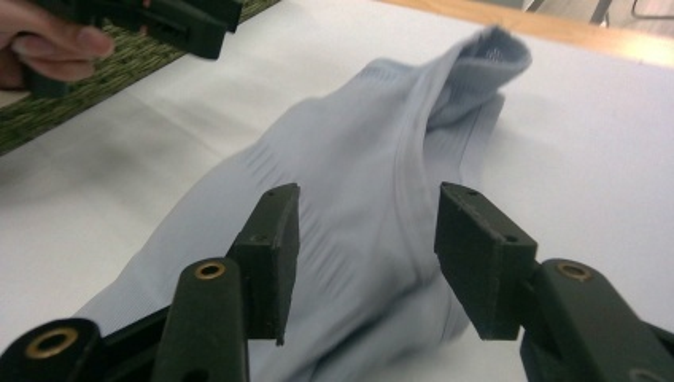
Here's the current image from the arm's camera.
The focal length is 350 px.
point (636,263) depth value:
192 mm
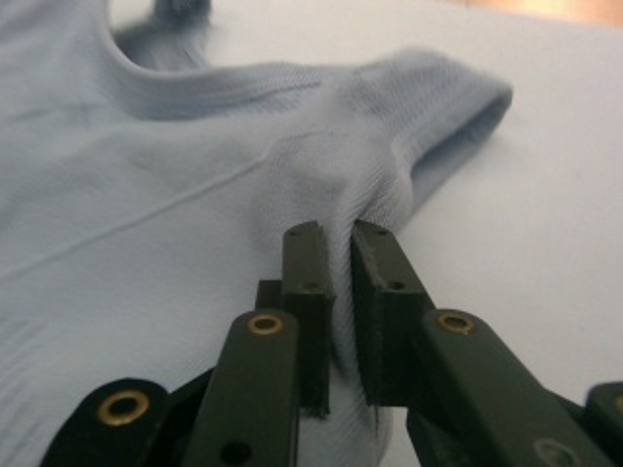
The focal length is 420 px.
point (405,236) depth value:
173 mm
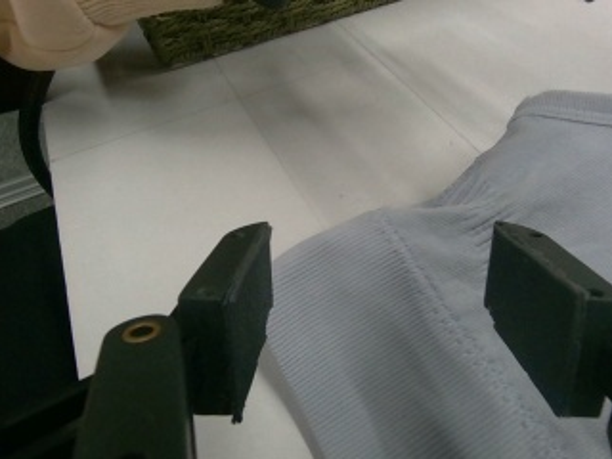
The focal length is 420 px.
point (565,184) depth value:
166 mm
